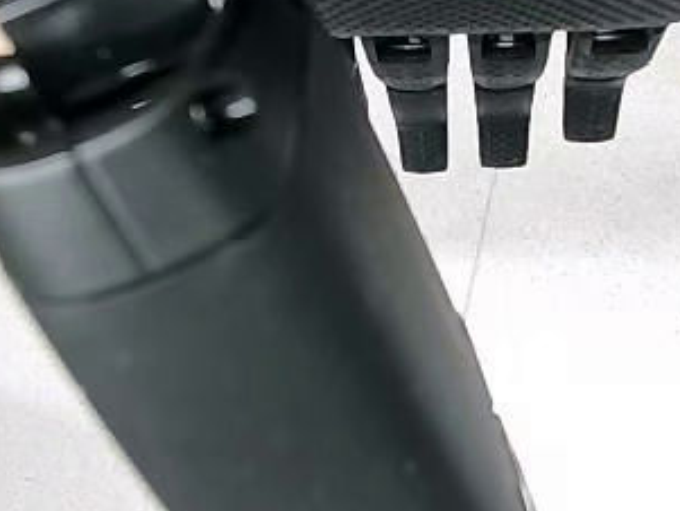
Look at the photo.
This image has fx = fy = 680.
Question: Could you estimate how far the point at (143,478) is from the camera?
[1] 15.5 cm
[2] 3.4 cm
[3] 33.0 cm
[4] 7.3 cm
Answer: 4

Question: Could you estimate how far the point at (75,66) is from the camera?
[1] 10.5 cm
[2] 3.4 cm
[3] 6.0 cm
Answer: 3

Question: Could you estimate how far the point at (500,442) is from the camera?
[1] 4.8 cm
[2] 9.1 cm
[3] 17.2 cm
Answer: 2

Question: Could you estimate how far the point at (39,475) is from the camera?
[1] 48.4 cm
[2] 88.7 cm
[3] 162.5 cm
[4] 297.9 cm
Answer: 2

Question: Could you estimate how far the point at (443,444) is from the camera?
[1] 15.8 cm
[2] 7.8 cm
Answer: 2

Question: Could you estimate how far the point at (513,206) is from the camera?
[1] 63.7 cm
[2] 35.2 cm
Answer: 1

